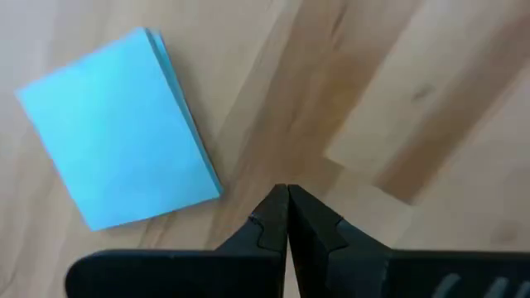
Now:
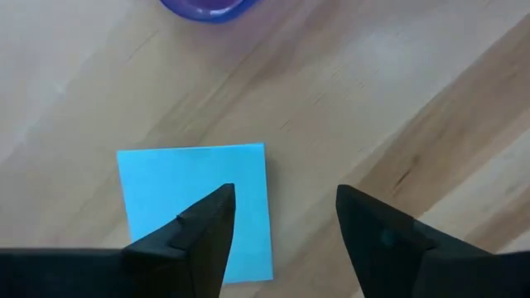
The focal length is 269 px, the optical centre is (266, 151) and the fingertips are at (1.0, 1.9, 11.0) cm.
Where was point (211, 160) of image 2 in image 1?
[100, 69]
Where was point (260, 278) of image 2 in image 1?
[204, 199]
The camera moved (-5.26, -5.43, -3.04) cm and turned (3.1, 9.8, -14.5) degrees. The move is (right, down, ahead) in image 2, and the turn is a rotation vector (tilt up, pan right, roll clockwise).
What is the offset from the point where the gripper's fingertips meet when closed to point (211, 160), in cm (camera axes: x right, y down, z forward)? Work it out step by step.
Match in image 1: (100, 69)
Lens distortion: small
Corrected for the turn = (100, 69) rotated by (-3.1, -9.8, 14.5) degrees = (62, 27)
Disparity in x = 62 − 211 = -149 px
Pixels from centre = 62 − 266 = -204 px
Depth = (focal length × move right − pixels from centre × move ahead) ÷ disparity = (269 × (-5.26) − (-204) × (-3.04)) ÷ (-149) = (-1414.94 − 620.16) ÷ (-149) = -2035.1 ÷ (-149) = 13.7 cm
Right of the camera = (x − centre x) × depth ÷ focal length = (211 − 266) × 13.7 ÷ 269 = -2.8 cm
Down from the camera = (y − centre y) × depth ÷ focal length = (160 − 151) × 13.7 ÷ 269 = 0.5 cm
Offset = (right, down, depth) − fingertips = (-2.8, 0.5, 13.7) − (1.0, 1.9, 11.0) = (-3.8, -1.4, 2.7) cm
Between the fingers? no
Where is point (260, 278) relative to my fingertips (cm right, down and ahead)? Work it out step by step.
Match in image 1: (204, 199)
Lens distortion: small
Corrected for the turn = (204, 199) rotated by (-3.1, -9.8, 14.5) degrees = (140, 193)
Disparity in x = 140 − 260 = -120 px
Pixels from centre = 140 − 266 = -126 px
Depth = (focal length × move right − pixels from centre × move ahead) ÷ disparity = (269 × (-5.26) − (-126) × (-3.04)) ÷ (-120) = (-1414.94 − 383.04) ÷ (-120) = -1797.98 ÷ (-120) = 15.0 cm
Right of the camera = (x − centre x) × depth ÷ focal length = (260 − 266) × 15.0 ÷ 269 = -0.3 cm
Down from the camera = (y − centre y) × depth ÷ focal length = (278 − 151) × 15.0 ÷ 269 = 7.1 cm
Offset = (right, down, depth) − fingertips = (-0.3, 7.1, 15.0) − (1.0, 1.9, 11.0) = (-1.3, 5.2, 4.0) cm
Between the fingers? no
